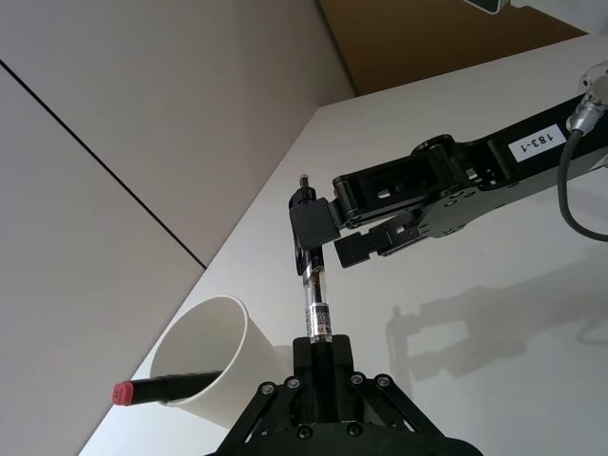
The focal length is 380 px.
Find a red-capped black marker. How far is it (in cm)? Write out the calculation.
Position in the image: (165, 389)
Opposite edges: (165, 376), (168, 400)
Size in pixels = sqrt((168 - 165)^2 + (400 - 376)^2) = 24 px
True size: about 1.5 cm
Distance = focal length * true size / size in pixels = 380 * 1.5 / 24 = 23.8 cm
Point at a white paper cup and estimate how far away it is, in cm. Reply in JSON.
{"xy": [216, 336], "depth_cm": 32.0}
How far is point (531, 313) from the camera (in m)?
0.292
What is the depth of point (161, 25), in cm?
49.7
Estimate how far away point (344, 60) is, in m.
0.841
